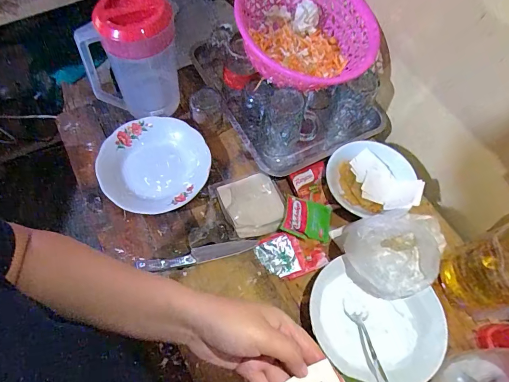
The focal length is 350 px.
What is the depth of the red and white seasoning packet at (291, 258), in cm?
61.3
